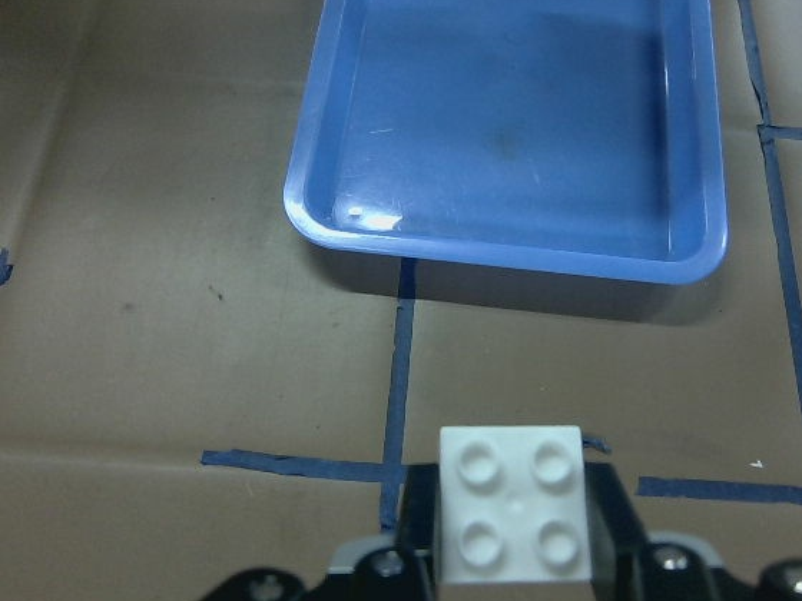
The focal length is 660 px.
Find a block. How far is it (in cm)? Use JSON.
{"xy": [513, 527], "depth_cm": 13.7}
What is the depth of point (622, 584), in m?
0.109
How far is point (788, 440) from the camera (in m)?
0.376
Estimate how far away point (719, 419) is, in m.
0.379
